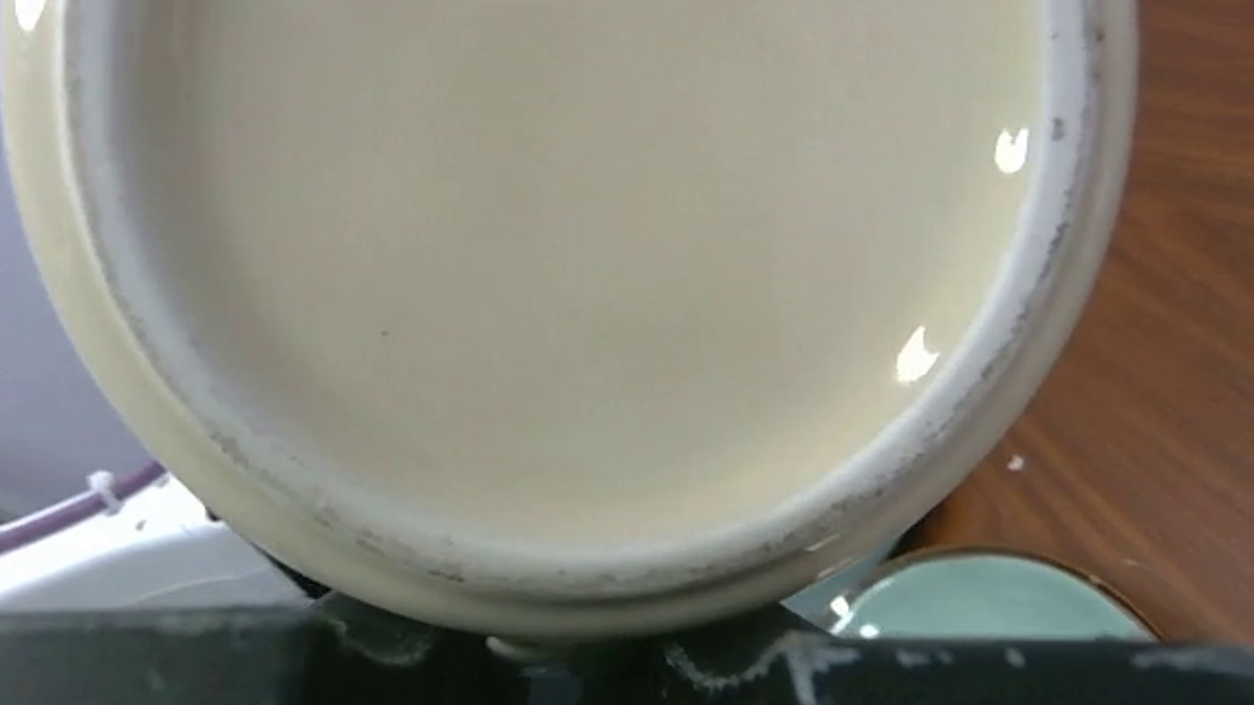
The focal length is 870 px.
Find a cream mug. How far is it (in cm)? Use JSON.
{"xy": [571, 217], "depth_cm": 7.5}
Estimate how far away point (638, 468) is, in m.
0.074
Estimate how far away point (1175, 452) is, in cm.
40.6
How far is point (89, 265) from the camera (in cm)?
6.8
